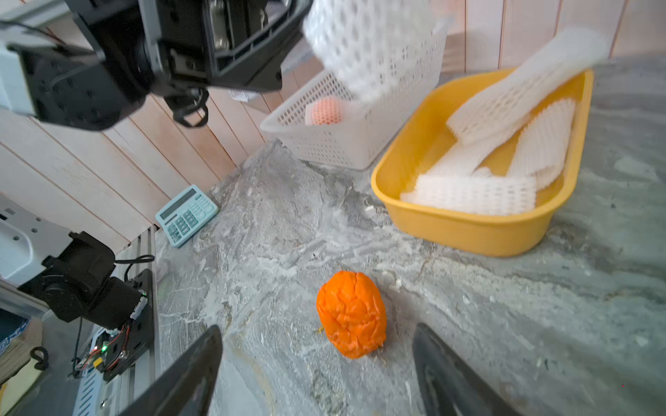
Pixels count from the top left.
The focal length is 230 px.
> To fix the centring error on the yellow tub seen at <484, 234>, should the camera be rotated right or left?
right
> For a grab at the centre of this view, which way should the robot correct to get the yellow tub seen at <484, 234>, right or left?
right
